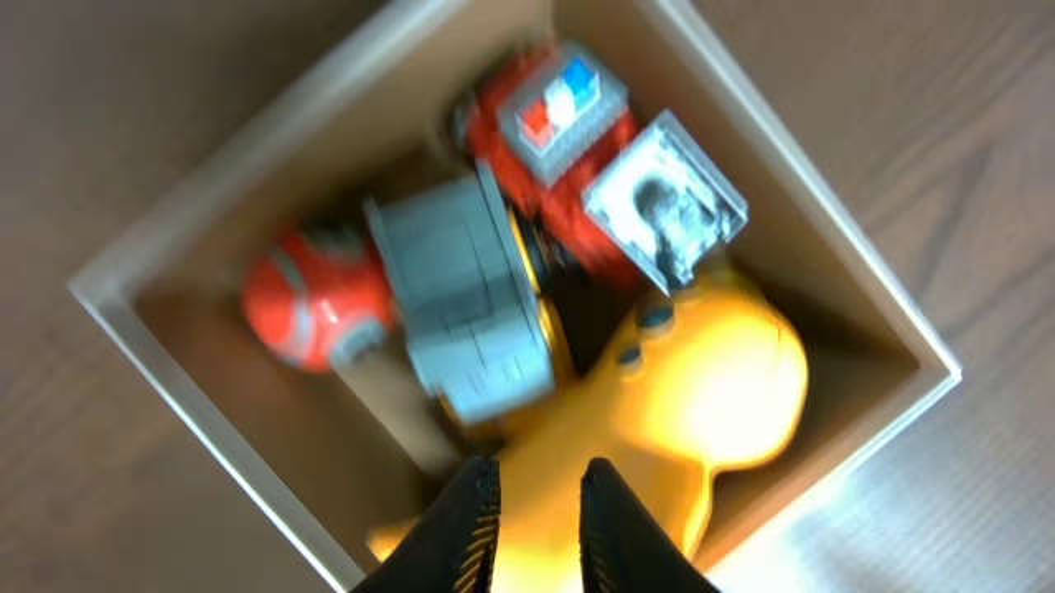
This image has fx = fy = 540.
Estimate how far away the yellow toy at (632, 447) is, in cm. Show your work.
Physical size ≈ 5.9 cm
Opposite edges: (569, 390), (708, 516)
Apparent size = √((708 − 569)² + (516 − 390)²) = 188 px
Depth = focal length × physical size ÷ apparent size = 540 × 5.9 ÷ 188 = 16.9 cm
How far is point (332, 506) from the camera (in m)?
0.17
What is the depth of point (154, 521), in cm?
25.7
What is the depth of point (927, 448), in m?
0.27
